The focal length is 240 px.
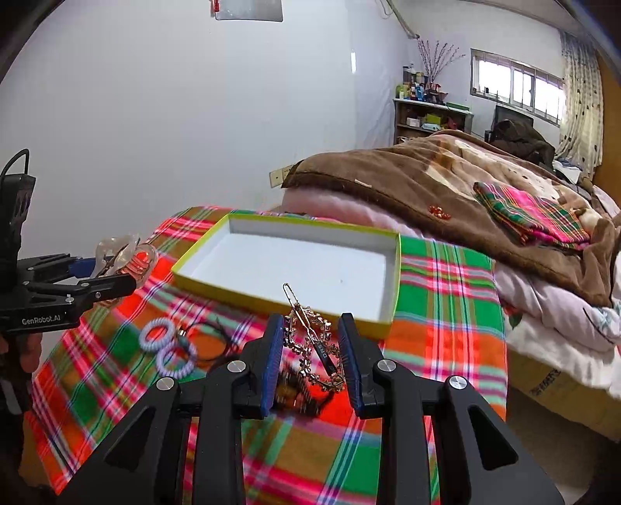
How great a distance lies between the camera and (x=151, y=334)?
0.241 metres

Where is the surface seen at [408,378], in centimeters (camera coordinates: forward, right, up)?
(6.6, 3.2, -3.8)

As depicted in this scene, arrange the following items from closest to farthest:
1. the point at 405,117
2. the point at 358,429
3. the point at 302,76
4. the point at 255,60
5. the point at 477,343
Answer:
1. the point at 358,429
2. the point at 477,343
3. the point at 255,60
4. the point at 302,76
5. the point at 405,117

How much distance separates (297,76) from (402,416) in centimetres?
144.4

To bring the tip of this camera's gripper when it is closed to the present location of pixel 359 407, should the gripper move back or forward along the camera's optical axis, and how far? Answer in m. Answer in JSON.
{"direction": "back", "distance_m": 0.067}

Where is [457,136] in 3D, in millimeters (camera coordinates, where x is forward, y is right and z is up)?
(1214, 996, 835)

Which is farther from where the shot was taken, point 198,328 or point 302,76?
point 302,76

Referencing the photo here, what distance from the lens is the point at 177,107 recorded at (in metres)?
0.713

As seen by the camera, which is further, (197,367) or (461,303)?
(461,303)

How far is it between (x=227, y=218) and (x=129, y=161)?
2.286 ft

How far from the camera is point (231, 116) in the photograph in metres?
0.909

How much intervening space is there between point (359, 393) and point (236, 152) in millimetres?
1165

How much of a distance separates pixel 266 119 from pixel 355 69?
0.889 metres

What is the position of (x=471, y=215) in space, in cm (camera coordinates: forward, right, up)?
(46.3, 38.4, 10.8)

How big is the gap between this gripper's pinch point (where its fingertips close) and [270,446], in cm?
12.2

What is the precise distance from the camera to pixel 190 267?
12.54 inches

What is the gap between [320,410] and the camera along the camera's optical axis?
0.168 m

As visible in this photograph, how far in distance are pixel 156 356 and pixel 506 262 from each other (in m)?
0.571

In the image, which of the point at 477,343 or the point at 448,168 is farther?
the point at 448,168

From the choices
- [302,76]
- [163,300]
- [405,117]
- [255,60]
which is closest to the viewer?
[163,300]

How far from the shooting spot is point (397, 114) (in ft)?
6.149

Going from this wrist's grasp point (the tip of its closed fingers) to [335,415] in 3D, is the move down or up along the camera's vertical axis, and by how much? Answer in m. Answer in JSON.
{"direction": "down", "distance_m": 0.094}

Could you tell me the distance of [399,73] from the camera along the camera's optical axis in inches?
64.81

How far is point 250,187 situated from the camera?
1172 millimetres

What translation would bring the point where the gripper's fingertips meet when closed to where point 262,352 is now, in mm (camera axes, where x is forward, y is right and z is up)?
(-46, -18, 3)

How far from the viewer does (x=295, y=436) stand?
0.520ft

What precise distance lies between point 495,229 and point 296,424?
53.1 cm
